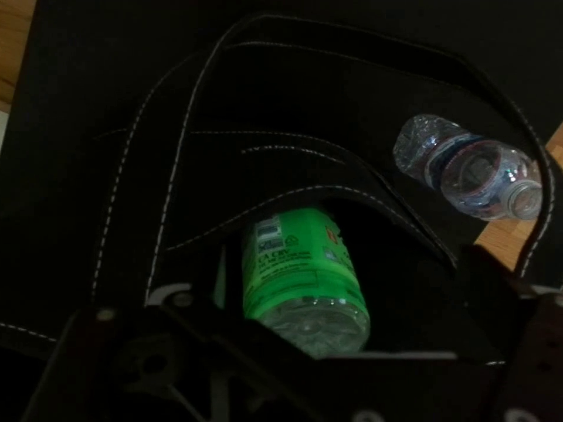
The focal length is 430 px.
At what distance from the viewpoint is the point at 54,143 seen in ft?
1.452

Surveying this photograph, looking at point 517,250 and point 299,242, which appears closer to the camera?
point 299,242

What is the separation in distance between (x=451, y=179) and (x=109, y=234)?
26.9cm

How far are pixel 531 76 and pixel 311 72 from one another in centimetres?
23.5

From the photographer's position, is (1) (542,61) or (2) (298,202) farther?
(1) (542,61)

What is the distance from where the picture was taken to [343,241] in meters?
0.277

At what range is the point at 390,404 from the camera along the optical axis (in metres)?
0.080

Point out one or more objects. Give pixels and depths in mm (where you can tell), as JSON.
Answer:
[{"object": "clear plastic bottle", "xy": [471, 170]}, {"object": "green-labelled bottle", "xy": [304, 263], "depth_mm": 228}, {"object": "looping handle", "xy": [536, 146], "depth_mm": 248}]

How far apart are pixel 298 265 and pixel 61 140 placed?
33.8 cm

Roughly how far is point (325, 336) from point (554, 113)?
42.1 centimetres

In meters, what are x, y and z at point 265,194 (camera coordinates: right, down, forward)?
(-0.010, -0.010, 0.268)

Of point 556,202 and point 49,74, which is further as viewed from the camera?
point 49,74

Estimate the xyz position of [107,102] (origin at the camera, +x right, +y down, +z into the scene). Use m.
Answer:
(-0.178, -0.111, 0.432)

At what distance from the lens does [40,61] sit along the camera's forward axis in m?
0.408

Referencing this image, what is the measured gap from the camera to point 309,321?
21.7cm

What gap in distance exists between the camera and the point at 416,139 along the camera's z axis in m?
0.440

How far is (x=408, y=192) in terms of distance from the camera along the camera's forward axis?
1.645 ft

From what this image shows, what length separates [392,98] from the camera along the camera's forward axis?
46.1 cm
